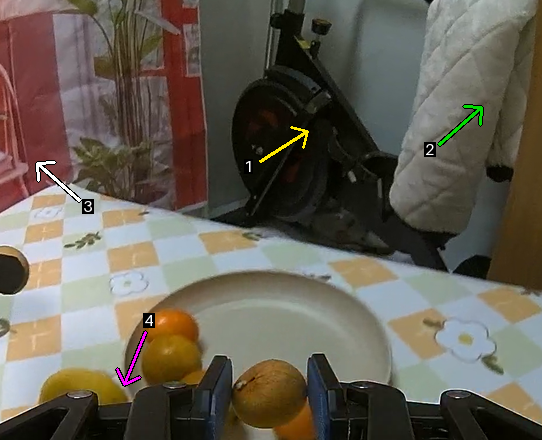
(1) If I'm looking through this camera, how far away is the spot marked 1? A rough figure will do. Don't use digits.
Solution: one thousand two hundred thirty-one millimetres
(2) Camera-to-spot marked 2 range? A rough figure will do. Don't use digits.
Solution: six hundred thirty-two millimetres
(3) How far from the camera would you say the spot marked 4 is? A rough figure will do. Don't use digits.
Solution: two hundred seventy-two millimetres
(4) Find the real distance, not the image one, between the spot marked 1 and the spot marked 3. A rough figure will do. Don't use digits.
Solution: seven hundred thirty-six millimetres
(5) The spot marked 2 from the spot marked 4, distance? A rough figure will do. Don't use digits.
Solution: six hundred forty-three millimetres
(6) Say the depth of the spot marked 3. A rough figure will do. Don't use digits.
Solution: nine hundred fifty millimetres
